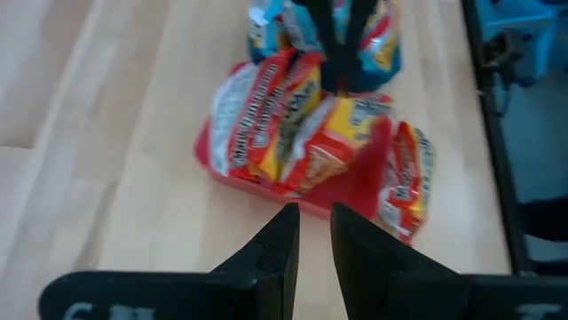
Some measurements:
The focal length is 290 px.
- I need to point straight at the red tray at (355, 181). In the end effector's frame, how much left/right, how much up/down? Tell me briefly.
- Go 6.9 cm right and 7.9 cm down.
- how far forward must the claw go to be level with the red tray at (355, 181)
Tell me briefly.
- Approx. 21.0 cm.
